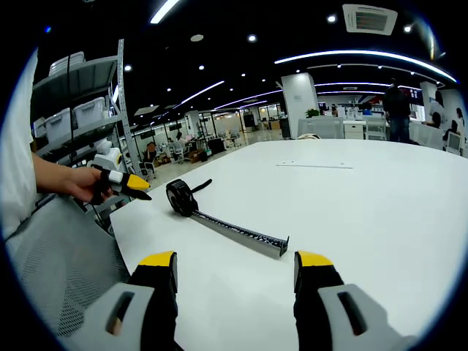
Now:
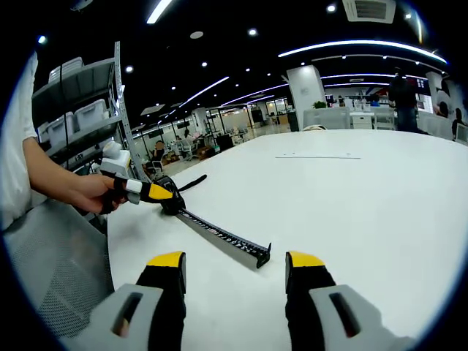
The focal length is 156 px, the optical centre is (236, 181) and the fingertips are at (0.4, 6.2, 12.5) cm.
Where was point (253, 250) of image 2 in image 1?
[275, 243]
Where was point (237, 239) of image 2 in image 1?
[258, 235]
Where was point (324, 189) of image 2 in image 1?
[324, 194]
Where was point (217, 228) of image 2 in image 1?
[237, 227]
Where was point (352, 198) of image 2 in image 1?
[348, 202]
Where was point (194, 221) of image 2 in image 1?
[211, 222]
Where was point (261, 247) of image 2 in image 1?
[280, 240]
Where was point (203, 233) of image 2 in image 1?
[223, 232]
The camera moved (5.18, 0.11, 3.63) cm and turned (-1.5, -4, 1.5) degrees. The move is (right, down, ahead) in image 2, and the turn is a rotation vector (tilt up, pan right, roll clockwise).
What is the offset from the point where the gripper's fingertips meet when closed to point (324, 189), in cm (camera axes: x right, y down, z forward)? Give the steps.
In image 1: (324, 194)
Lens distortion: too large to triangulate
Estimated depth ≈ 26.6 cm
Right of the camera ≈ 17.0 cm
Down from the camera ≈ 1.5 cm
From the fingertips = (right, down, depth) - fingertips = (17.0, 1.5, 26.6) - (0.4, 6.2, 12.5) = (16.6, -4.7, 14.1) cm
Between the fingers? no
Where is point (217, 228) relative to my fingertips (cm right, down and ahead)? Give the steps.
In image 1: (237, 227)
Lens distortion: small
With the camera's turn undone = (237, 227) rotated by (1.5, 4, -1.5) degrees = (249, 223)
Shift in x = 249 - 217 = 32 px
Pixels from centre = 249 - 236 = 13 px
Depth = (focal length × move right - pixels from centre × move ahead) / shift = (156 × 5.18 - 13 × 3.63) / 32 = (808.08 - 47.19) / 32 = 760.89 / 32 = 23.8 cm
Right of the camera ≈ -3.0 cm
Down from the camera ≈ 7.5 cm
From the fingertips = (right, down, depth) - fingertips = (-3.0, 7.5, 23.8) - (0.4, 6.2, 12.5) = (-3.4, 1.3, 11.3) cm
Between the fingers? no
